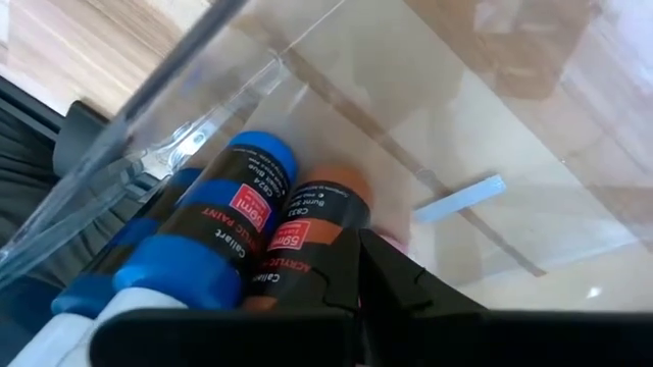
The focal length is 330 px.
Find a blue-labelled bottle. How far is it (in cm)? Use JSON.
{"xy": [191, 263], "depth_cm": 8.7}
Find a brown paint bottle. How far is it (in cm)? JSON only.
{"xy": [330, 203], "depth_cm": 12.1}
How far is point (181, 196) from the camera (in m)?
0.140
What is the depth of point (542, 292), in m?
0.170
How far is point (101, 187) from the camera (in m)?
0.182
